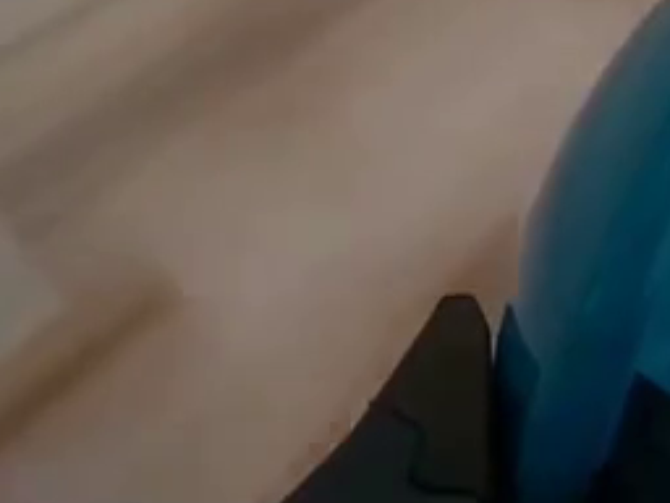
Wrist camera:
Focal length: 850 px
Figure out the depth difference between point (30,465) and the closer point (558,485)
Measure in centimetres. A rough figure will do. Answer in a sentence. The gap is 20 centimetres.
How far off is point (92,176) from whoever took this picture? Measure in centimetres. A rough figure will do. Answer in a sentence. It's about 28 centimetres away.
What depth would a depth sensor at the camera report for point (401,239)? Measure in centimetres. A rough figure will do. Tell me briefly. Depth: 34 centimetres.
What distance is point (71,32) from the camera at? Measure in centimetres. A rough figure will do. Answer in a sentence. I'd estimate 28 centimetres.
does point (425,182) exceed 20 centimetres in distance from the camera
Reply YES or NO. YES
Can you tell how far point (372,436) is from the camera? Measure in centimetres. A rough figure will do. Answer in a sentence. The depth is 7 centimetres.
